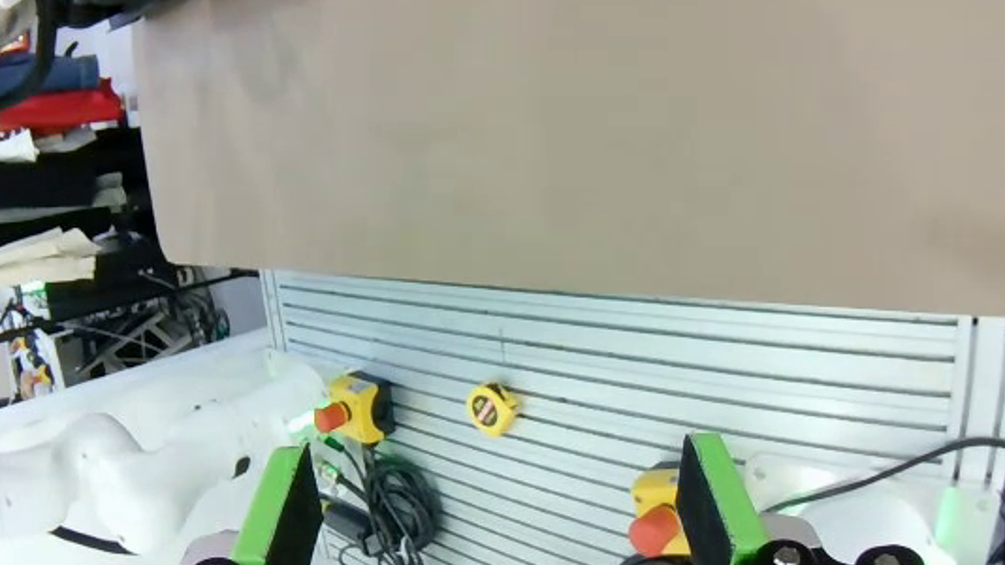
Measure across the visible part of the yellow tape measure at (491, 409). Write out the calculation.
Physical size ≈ 5.8 cm
Edge pixels: (473, 390), (507, 425)
Size in pixels = √((507 − 473)² + (425 − 390)²) = 49 px
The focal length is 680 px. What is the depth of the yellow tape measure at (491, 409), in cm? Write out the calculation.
Depth = focal length × physical size / size in pixels = 680 × 5.8 / 49 = 80.5 cm
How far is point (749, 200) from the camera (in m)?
0.409
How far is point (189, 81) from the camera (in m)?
0.856
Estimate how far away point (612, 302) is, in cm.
65.8
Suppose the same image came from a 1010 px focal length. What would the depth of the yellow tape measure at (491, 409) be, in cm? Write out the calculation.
Depth = focal length × physical size / size in pixels = 1010 × 5.8 / 49 = 119.6 cm
